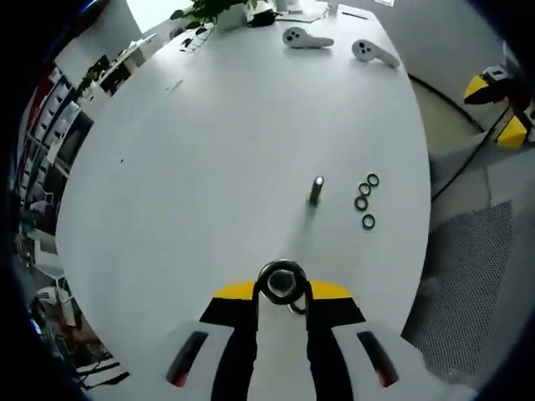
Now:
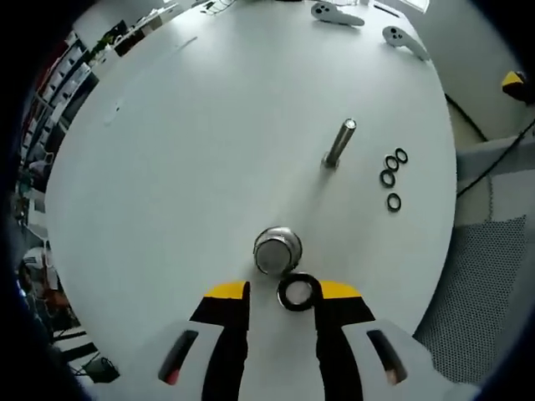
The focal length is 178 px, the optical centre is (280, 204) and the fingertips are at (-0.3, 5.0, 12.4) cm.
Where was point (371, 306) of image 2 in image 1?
[360, 307]
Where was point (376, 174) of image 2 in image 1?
[351, 201]
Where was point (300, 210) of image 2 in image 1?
[293, 243]
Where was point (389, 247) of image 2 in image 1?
[369, 258]
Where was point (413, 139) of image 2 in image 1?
[385, 159]
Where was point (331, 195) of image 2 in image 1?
[317, 228]
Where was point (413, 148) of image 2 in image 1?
[385, 168]
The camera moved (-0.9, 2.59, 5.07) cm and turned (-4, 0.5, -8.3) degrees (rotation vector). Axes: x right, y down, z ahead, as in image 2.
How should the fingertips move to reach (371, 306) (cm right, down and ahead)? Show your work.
Match in image 1: (360, 307)
Lens distortion: too large to triangulate
Depth ~ 13.0 cm
Right of the camera ~ 8.6 cm
Down from the camera ~ 9.6 cm
Offset = (right, down, depth) - fingertips = (8.6, 9.6, 13.0) - (-0.3, 5.0, 12.4) = (8.9, 4.6, 0.6) cm
Would the fingertips close on that exact spot? no
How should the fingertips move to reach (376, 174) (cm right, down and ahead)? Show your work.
Match in image 1: (351, 201)
Lens distortion: too large to triangulate
Depth ~ 15.7 cm
Right of the camera ~ 9.6 cm
Down from the camera ~ -3.0 cm
Offset = (right, down, depth) - fingertips = (9.6, -3.0, 15.7) - (-0.3, 5.0, 12.4) = (9.9, -8.0, 3.3) cm
Would the fingertips close on that exact spot? no
